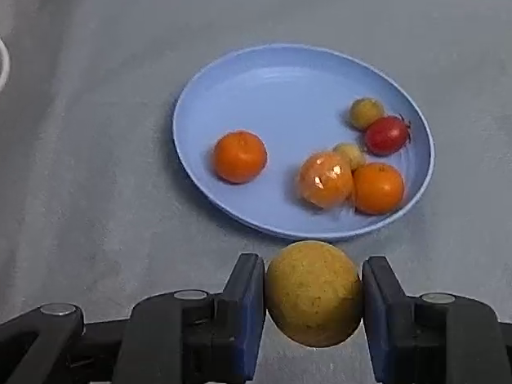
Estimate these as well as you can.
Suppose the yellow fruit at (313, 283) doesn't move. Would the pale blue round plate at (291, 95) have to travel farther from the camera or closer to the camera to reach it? Closer
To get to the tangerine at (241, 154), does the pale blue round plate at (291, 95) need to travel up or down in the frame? Down
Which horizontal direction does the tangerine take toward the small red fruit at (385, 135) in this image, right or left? Right
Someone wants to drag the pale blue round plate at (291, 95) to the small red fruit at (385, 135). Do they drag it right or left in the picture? Right
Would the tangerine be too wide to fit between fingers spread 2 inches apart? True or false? False
